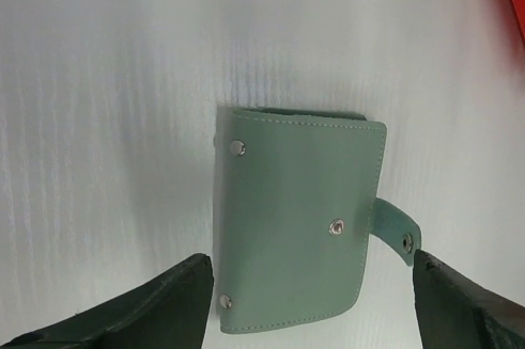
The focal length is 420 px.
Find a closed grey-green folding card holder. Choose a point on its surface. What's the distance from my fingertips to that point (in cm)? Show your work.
Where the fingertips would meet: at (310, 263), depth ≈ 14.9 cm
Closed grey-green folding card holder: at (291, 231), depth ≈ 19.5 cm
Forward = object depth − fingertip depth = 19.5 − 14.9 = 4.6 cm
Right of the fingertips ≈ -0.9 cm
Down from the fingertips ≈ -0.9 cm
Distance = √(forward² + right² + down²) = √(4.6² + (-0.9)² + (-0.9)²) = 4.8 cm
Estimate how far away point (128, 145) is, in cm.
16.3
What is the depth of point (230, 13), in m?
0.17
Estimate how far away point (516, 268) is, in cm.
32.4
